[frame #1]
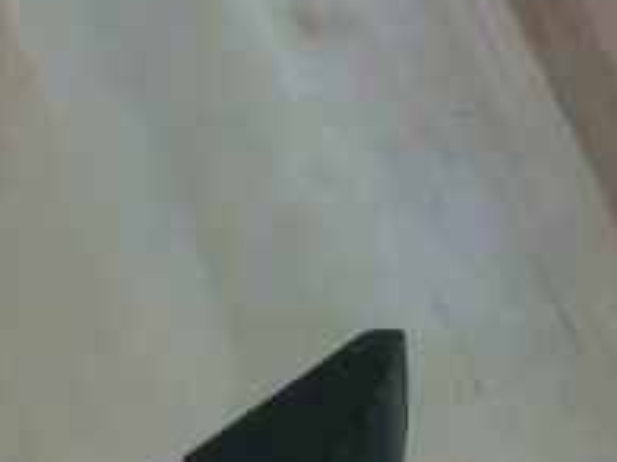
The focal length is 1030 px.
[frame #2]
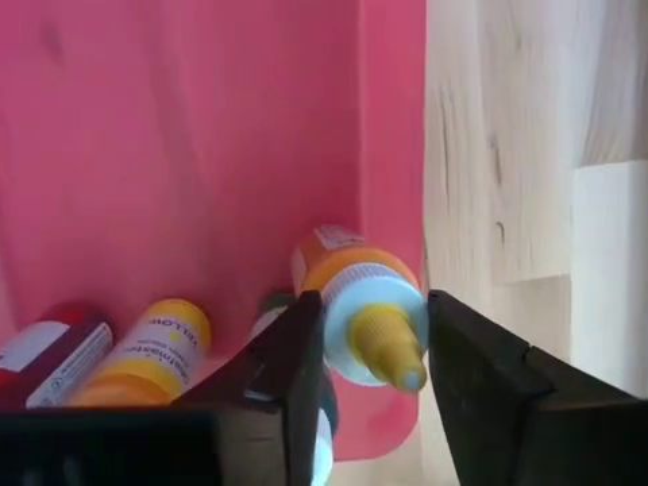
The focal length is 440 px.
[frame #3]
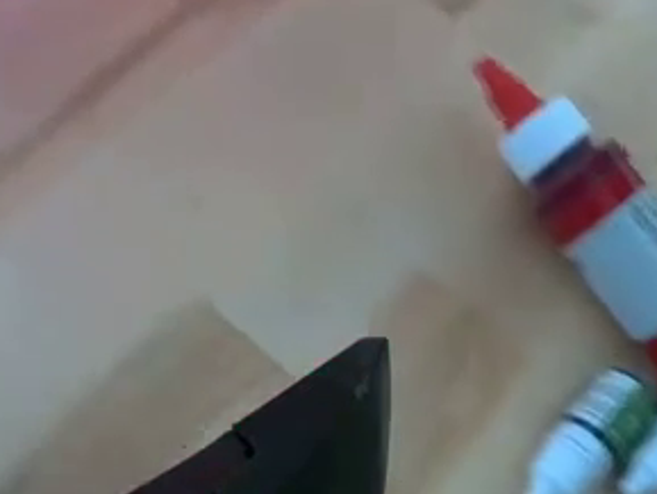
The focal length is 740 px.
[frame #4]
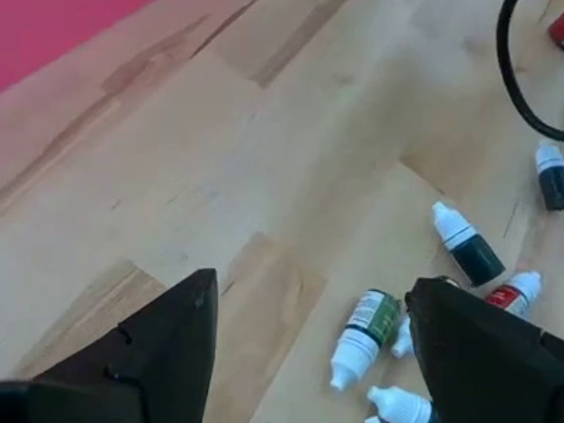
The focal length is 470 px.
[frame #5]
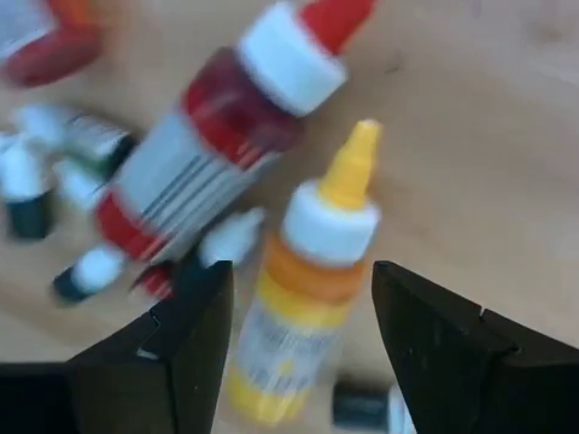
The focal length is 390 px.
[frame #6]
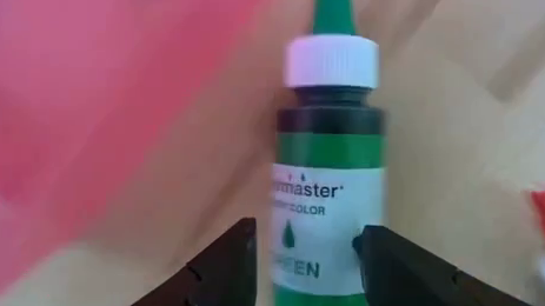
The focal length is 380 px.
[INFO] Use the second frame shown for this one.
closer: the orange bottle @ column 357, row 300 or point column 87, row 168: the orange bottle @ column 357, row 300
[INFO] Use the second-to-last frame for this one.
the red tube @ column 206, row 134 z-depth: 0.107 m
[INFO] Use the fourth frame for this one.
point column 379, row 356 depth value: 0.215 m
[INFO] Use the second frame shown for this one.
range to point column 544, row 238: 0.216 m
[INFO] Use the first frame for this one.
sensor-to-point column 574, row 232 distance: 0.179 m
